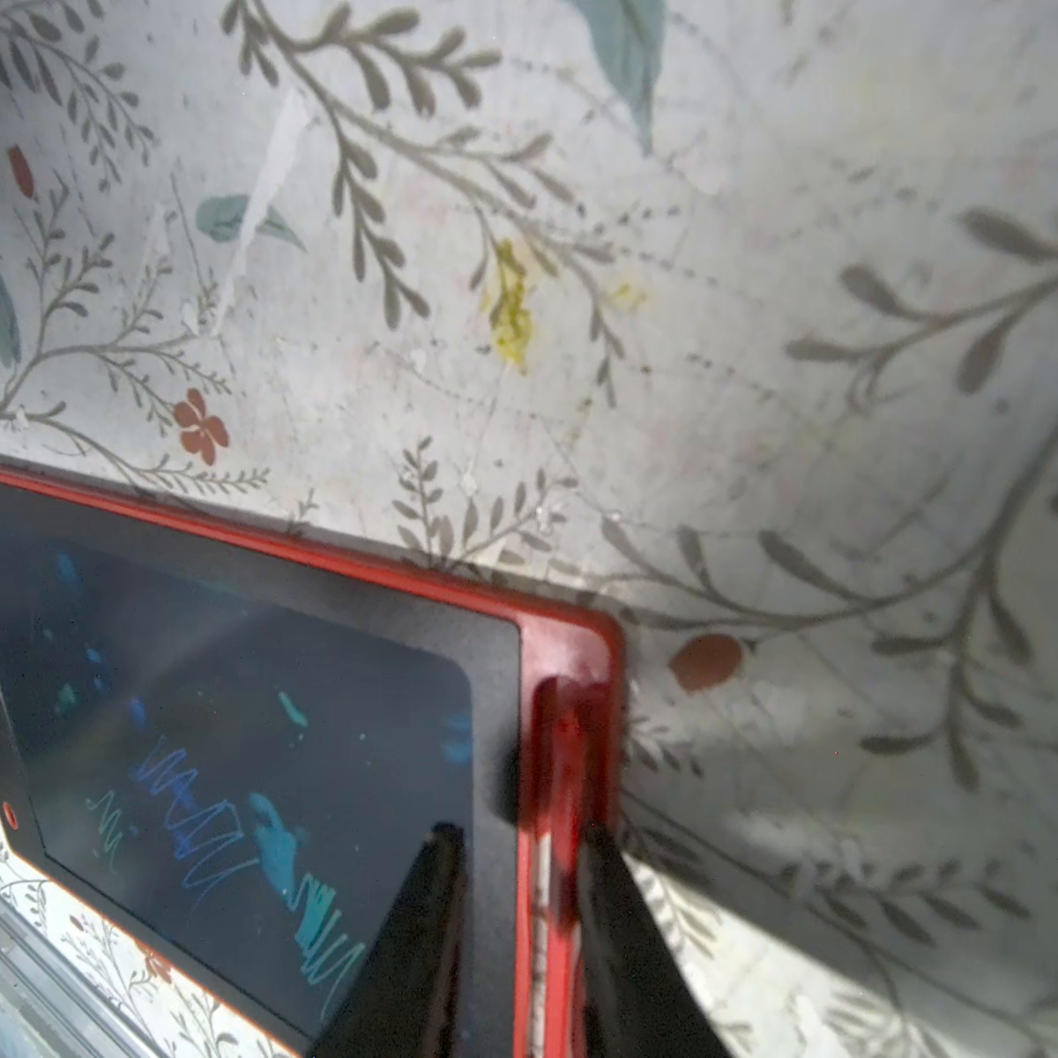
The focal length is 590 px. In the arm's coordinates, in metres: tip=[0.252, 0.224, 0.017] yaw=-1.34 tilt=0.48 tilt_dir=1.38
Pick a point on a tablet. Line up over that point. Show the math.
Tablet: at (242, 699)
Where the gripper would land: (538, 839)
Error right in the image ≈ -0.070 m
Error up in the image ≈ 0.005 m
Image right, in the arm's axes = (cos(yaw), sin(yaw)) = (cos(-1.34), sin(-1.34)) = (0.229, -0.973)
Image up, in the arm's axes = (-sin(yaw), cos(yaw)) = (0.973, 0.229)
Move = error right × image right + error up × image up = -0.070 × (0.229, -0.973) + 0.005 × (0.973, 0.229) = (-0.011, 0.069) m
New position = tip + move = (0.252, 0.224) + (-0.011, 0.069) = (0.241, 0.293) m
Distance to move = √((-0.011)² + 0.069²) = 0.070 m
Lined up before the move (within 0.02 m)? 0.070 ≥ 0.02, so no
